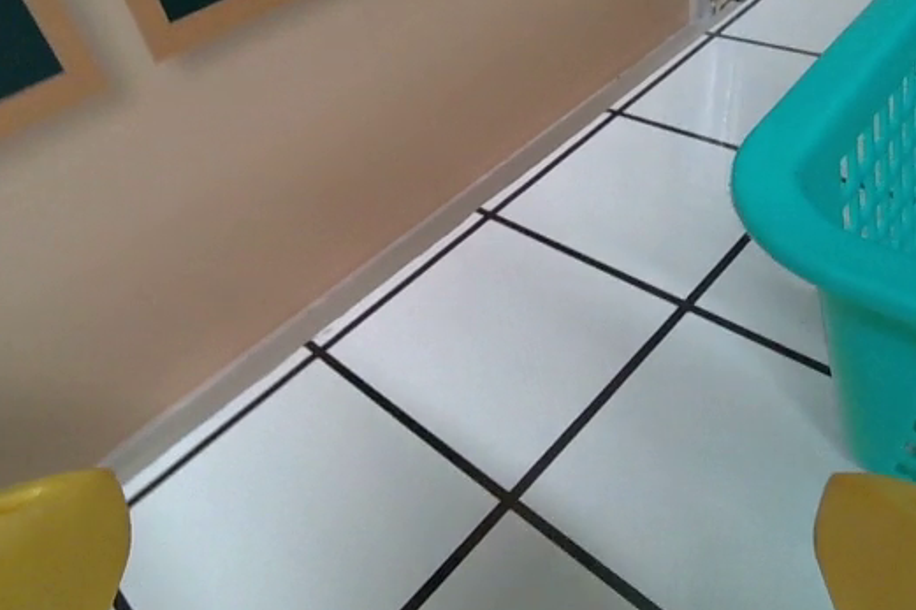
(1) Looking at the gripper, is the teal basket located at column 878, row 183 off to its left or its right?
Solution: It's right for the teal basket located at column 878, row 183.
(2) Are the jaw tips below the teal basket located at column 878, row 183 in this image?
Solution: Yes.
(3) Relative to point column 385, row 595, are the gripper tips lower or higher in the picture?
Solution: The gripper tips are higher in the picture.
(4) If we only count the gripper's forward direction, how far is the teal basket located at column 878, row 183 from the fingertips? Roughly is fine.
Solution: Something like 11 centimetres.
